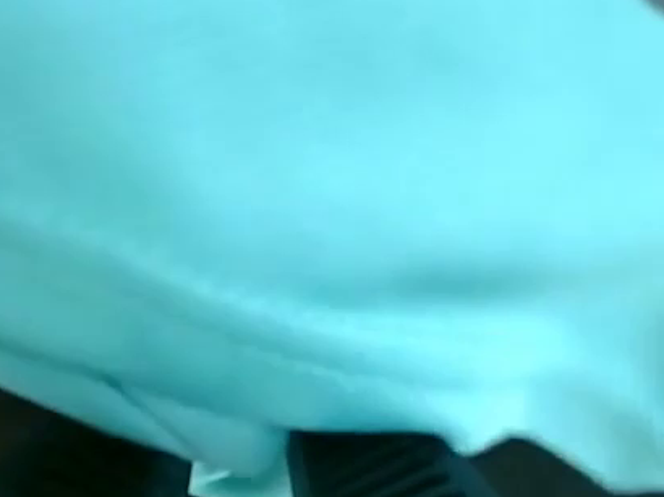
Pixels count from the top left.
[request] What's the distance to the spot at pixel (127,437) from the camera position (centimetres)?
[reply] 10.0 centimetres
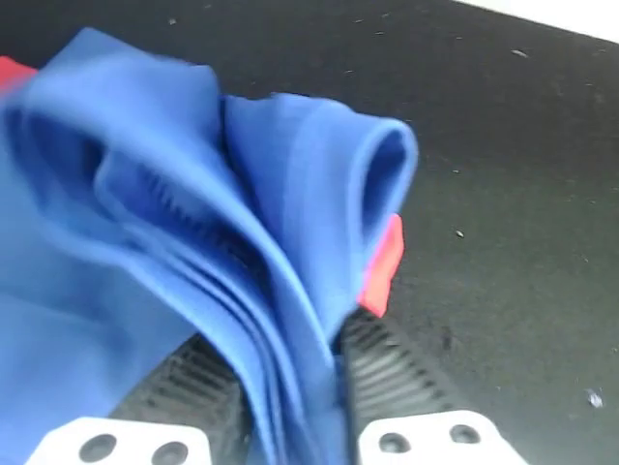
[request] What's the distance to the spot at pixel (527,152) from the camera position (centimetres)?
[reply] 26.2 centimetres
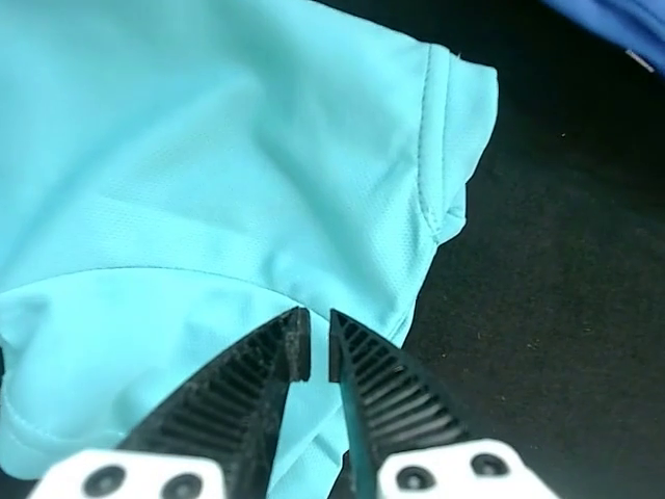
[request] What's the distance to the spot at pixel (421,376) from the camera position (centimetres)?
[reply] 10.1 centimetres
